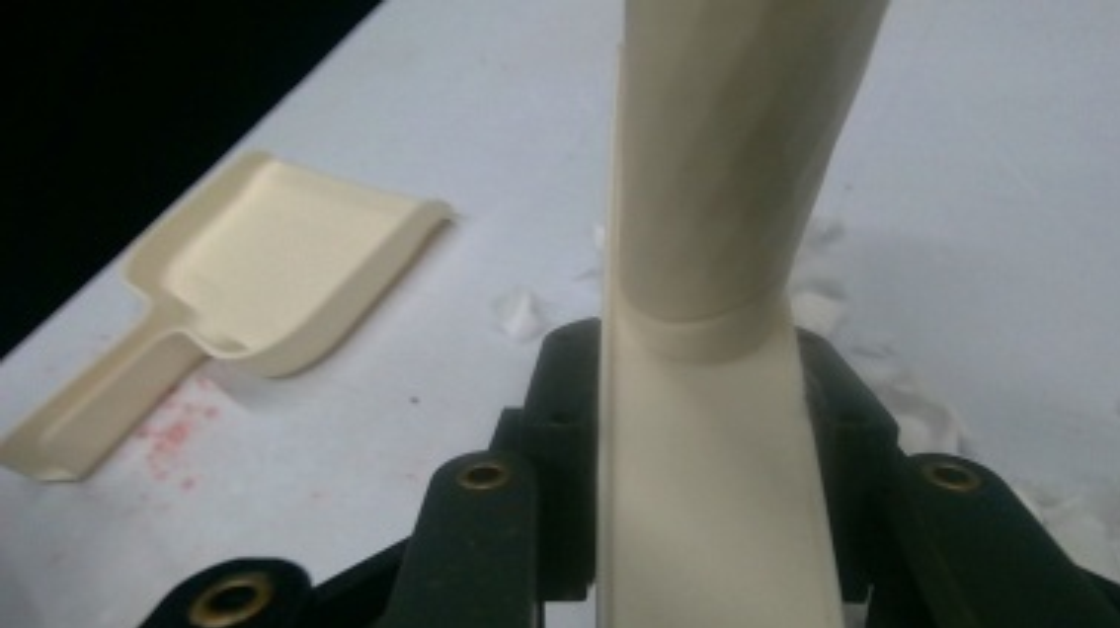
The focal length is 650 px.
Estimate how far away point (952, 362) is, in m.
0.162
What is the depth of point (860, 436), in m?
0.081
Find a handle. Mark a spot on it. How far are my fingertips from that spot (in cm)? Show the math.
Where the fingertips would meet: pixel (677, 404), depth: about 11.2 cm
Handle: pixel (72, 431), depth: about 25.2 cm
Ahead = object depth - fingertip depth = 25.2 - 11.2 = 14.0 cm
Right of the fingertips: about -22.7 cm
Down from the fingertips: about 2.1 cm
Total distance = sqrt(ahead^2 + right^2 + down^2) = sqrt(14.0^2 + (-22.7)^2 + 2.1^2) = 26.8 cm
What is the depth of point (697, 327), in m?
0.092
